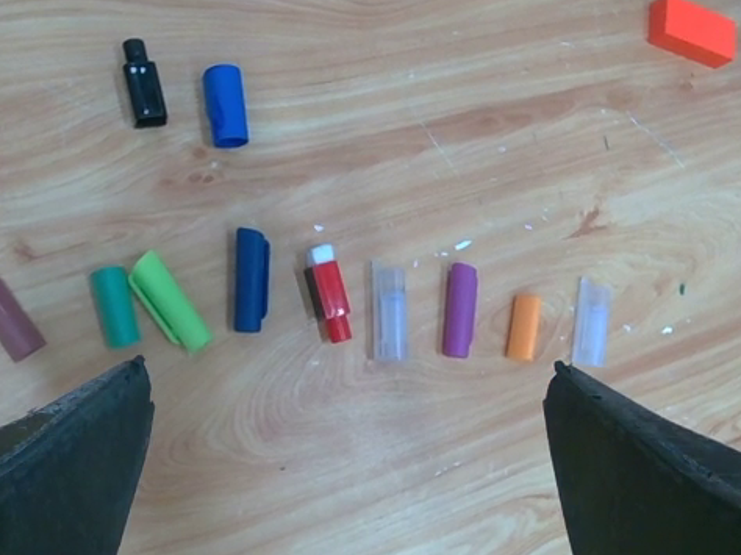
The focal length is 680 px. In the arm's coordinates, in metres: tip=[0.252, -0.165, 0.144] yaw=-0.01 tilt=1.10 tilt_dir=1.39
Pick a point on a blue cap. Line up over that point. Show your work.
Blue cap: at (221, 80)
Going straight down, the gripper lands at: (243, 396)
Error right in the picture ≈ -0.019 m
Error up in the picture ≈ 0.125 m
Picture right, in the arm's axes = (cos(yaw), sin(yaw)) = (cos(-0.01), sin(-0.01)) = (1.000, -0.010)
Picture up, in the arm's axes = (-sin(yaw), cos(yaw)) = (0.010, 1.000)
Move = error right × picture right + error up × picture up = -0.019 × (1.000, -0.010) + 0.125 × (0.010, 1.000) = (-0.018, 0.125) m
Goal = tip + move = (0.252, -0.165) + (-0.018, 0.125) = (0.234, -0.040) m
Length of the move = √((-0.018)² + 0.125²) = 0.126 m
Lined up to begin with (within 0.02 m)? 0.126 ≥ 0.02, so no
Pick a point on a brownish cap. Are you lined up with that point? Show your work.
Brownish cap: at (14, 330)
Going straight down, the gripper lands at: (243, 396)
Error right in the picture ≈ -0.085 m
Error up in the picture ≈ 0.020 m
Picture right, in the arm's axes = (cos(yaw), sin(yaw)) = (cos(-0.01), sin(-0.01)) = (1.000, -0.010)
Picture up, in the arm's axes = (-sin(yaw), cos(yaw)) = (0.010, 1.000)
Move = error right × picture right + error up × picture up = -0.085 × (1.000, -0.010) + 0.020 × (0.010, 1.000) = (-0.085, 0.021) m
Goal = tip + move = (0.252, -0.165) + (-0.085, 0.021) = (0.167, -0.144) m
Length of the move = √((-0.085)² + 0.021²) = 0.088 m
Lined up (within 0.02 m)? 0.088 ≥ 0.02, so no
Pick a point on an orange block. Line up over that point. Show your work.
Orange block: at (691, 30)
Going straight down, the gripper lands at: (243, 396)
Error right in the picture ≈ 0.232 m
Error up in the picture ≈ 0.203 m
Picture right, in the arm's axes = (cos(yaw), sin(yaw)) = (cos(-0.01), sin(-0.01)) = (1.000, -0.010)
Picture up, in the arm's axes = (-sin(yaw), cos(yaw)) = (0.010, 1.000)
Move = error right × picture right + error up × picture up = 0.232 × (1.000, -0.010) + 0.203 × (0.010, 1.000) = (0.234, 0.201) m
Goal = tip + move = (0.252, -0.165) + (0.234, 0.201) = (0.486, 0.036) m
Length of the move = √(0.234² + 0.201²) = 0.308 m
Lined up to begin with (within 0.02 m)? 0.308 ≥ 0.02, so no
